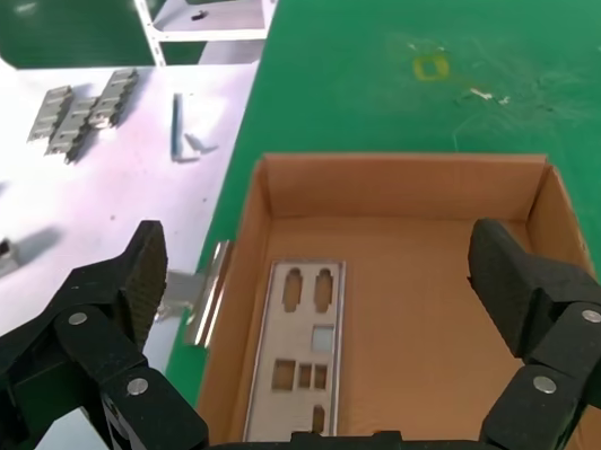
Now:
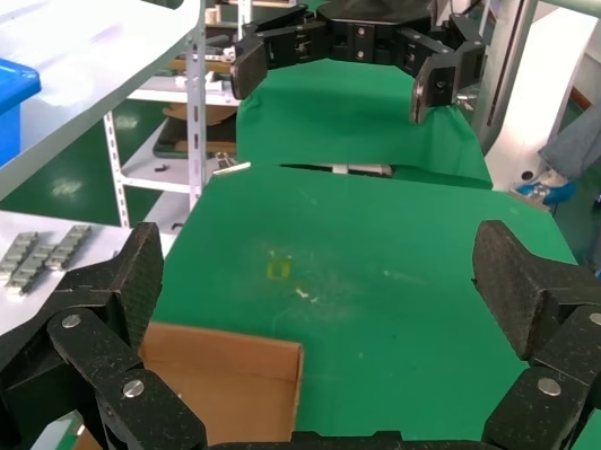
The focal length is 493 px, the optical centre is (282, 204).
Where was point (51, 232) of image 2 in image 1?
[88, 84]
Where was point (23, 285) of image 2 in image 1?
[67, 151]
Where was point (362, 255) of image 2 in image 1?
[553, 31]
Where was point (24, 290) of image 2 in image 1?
[69, 157]
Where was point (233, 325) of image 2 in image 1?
[391, 150]
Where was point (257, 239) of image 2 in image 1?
[383, 32]
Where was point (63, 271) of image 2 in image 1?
[115, 127]
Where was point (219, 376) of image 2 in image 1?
[398, 226]
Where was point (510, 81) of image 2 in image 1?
out of view
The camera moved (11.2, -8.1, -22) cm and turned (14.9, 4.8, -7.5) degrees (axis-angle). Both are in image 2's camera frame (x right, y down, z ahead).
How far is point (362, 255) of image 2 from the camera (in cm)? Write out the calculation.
Same point in image 1: (553, 31)
Lens distortion: small
Without the rotation = (553, 31) rotated by (-14.9, -4.8, 7.5) degrees = (501, 200)
Disparity in x = 501 − 362 = 139 px
Pixels from centre = 501 − 282 = 219 px
Depth = (focal length × move right − pixels from centre × move ahead) / disparity = (493 × 11.2 − 219 × (-22)) / 139 = (5521.6 − (-4818)) / 139 = 10339.6 / 139 = 74.4 cm
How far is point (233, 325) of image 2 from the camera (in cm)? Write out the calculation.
Same point in image 1: (391, 150)
Lens distortion: small
Without the rotation = (391, 150) rotated by (-14.9, -4.8, 7.5) degrees = (347, 291)
Disparity in x = 347 − 233 = 114 px
Pixels from centre = 347 − 282 = 65 px
Depth = (focal length × move right − pixels from centre × move ahead) / disparity = (493 × 11.2 − 65 × (-22)) / 114 = (5521.6 − (-1430)) / 114 = 6951.6 / 114 = 61.0 cm
